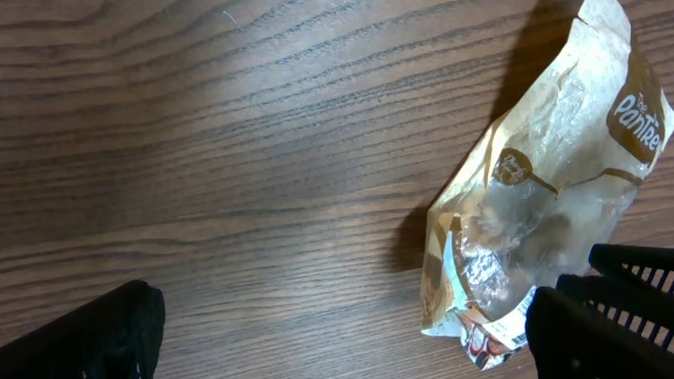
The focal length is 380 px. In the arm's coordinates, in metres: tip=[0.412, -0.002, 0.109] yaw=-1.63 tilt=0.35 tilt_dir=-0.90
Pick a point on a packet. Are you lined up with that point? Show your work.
Packet: at (532, 202)
Going straight down, the gripper lands at: (280, 185)
Error right in the image ~ 0.148 m
Error up in the image ~ -0.015 m
Image right, in the arm's axes = (cos(yaw), sin(yaw)) = (cos(-1.63), sin(-1.63)) = (-0.059, -0.998)
Image up, in the arm's axes = (-sin(yaw), cos(yaw)) = (0.998, -0.059)
Move = error right * image right + error up * image up = 0.148 * (-0.059, -0.998) + (-0.015) * (0.998, -0.059) = (-0.024, -0.147) m
Goal = tip + move = (0.412, -0.002) + (-0.024, -0.147) = (0.388, -0.149) m
Length of the move = sqrt((-0.024)**2 + (-0.147)**2) = 0.149 m
Lined up (within 0.02 m)? 0.149 >= 0.02, so no
